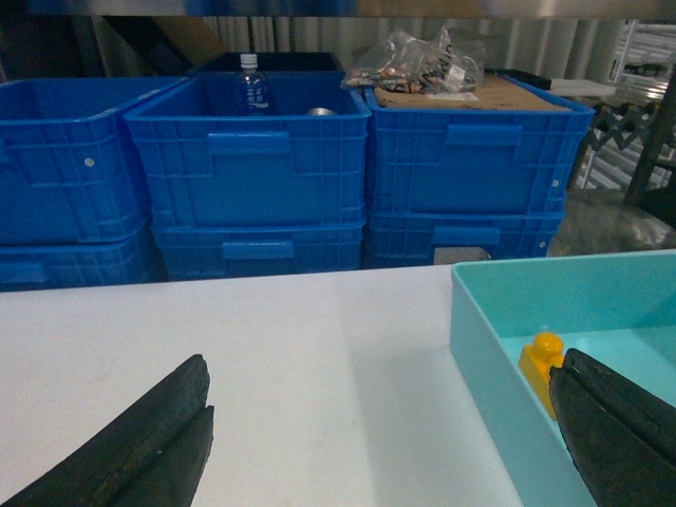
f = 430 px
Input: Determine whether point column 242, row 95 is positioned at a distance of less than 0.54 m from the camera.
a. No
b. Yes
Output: a. No
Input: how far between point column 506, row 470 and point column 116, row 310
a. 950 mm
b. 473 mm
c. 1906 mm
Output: b. 473 mm
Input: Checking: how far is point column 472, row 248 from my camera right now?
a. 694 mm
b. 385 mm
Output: a. 694 mm
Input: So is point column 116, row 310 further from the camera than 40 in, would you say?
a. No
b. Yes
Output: a. No
